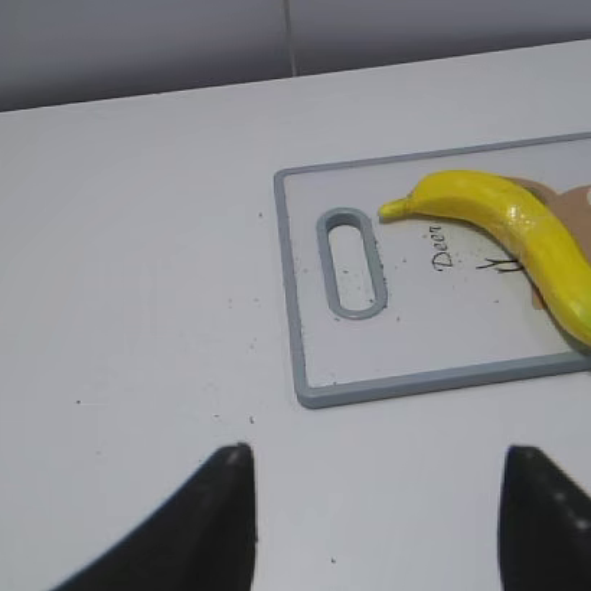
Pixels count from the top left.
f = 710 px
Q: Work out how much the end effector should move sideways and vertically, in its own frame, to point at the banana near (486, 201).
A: right: 8.3cm, down: 3.6cm
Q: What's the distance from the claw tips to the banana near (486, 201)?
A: 40.0cm
